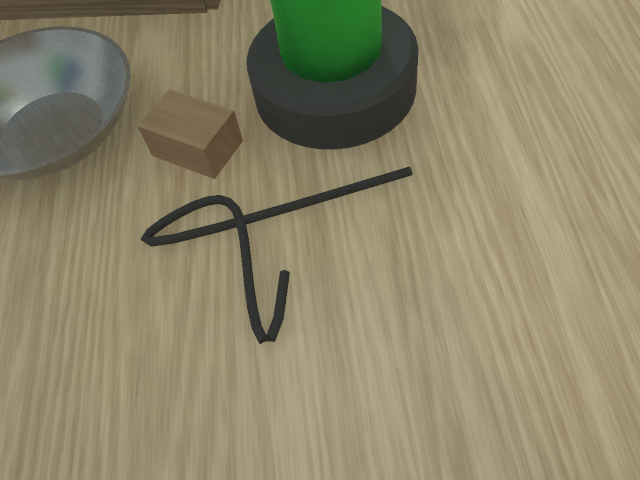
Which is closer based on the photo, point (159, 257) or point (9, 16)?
point (159, 257)

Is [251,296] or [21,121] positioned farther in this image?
[21,121]

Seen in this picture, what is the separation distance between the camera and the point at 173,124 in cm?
33.7

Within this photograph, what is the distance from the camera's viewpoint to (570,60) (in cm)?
37.0

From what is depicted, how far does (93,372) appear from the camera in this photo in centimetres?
28.8

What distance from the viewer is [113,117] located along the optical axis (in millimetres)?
333

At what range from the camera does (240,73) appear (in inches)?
15.40

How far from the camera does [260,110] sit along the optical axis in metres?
0.353

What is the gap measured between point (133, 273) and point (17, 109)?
0.506 ft

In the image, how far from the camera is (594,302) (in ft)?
0.931

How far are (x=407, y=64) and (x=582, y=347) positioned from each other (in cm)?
17.0

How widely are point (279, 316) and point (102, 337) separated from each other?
88mm

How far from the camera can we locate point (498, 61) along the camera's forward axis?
37.6cm

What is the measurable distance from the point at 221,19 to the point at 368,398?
28.6cm

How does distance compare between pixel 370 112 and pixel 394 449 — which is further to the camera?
pixel 370 112

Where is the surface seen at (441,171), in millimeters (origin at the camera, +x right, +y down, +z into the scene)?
(67, -38, 334)

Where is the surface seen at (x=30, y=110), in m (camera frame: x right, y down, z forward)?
(-0.183, -0.082, 0.385)

